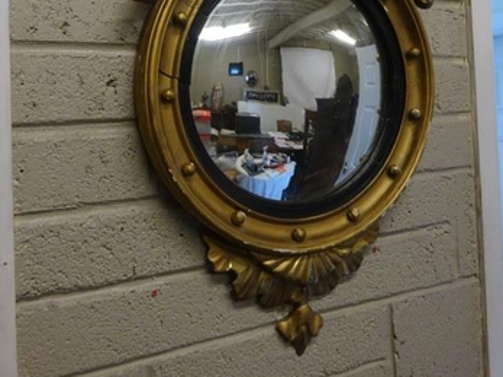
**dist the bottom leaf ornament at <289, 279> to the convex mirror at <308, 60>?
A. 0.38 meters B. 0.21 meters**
A. 0.38 meters

